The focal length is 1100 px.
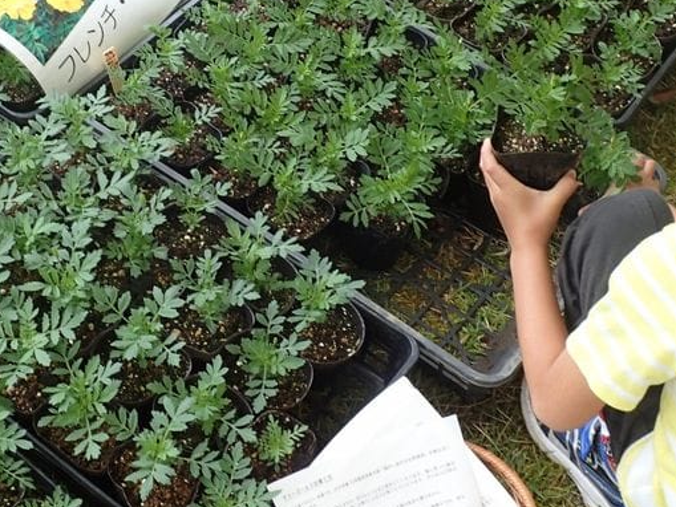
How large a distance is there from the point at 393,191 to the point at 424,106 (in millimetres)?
251

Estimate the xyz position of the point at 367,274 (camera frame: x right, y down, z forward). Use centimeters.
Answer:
(6, 5, 258)

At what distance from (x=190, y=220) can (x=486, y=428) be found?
81cm

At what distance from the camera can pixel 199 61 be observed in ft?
8.25

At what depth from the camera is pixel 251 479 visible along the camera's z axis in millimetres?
2079

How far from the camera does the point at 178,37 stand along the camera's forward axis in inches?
95.8

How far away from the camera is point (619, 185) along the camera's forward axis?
2.49 m

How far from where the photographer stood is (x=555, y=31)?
2658 millimetres

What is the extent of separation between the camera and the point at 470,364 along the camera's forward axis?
2466mm

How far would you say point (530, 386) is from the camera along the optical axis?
2.07m

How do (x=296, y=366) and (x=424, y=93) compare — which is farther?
(x=424, y=93)

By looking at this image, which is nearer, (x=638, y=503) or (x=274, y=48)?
(x=638, y=503)

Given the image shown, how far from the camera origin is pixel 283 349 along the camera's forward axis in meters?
2.12

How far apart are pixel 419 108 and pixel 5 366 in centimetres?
107

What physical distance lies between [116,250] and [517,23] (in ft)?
3.96

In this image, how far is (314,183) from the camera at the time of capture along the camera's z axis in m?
2.28

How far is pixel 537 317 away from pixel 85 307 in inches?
33.0

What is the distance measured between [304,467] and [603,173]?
932 millimetres

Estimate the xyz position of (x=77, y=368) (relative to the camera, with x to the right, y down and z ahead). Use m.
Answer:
(-0.47, 0.21, 1.94)

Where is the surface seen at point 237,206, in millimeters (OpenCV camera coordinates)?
(-222, -103, 2405)

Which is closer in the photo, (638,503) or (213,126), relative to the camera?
(638,503)
